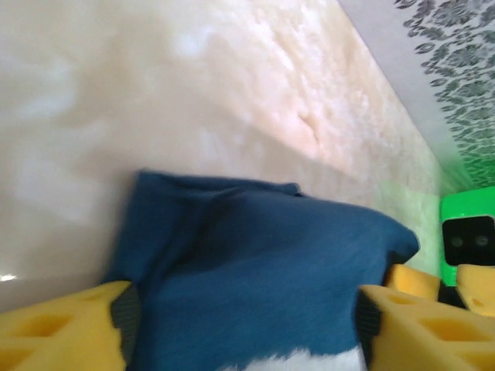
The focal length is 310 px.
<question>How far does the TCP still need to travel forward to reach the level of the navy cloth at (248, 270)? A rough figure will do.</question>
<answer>1 in.</answer>
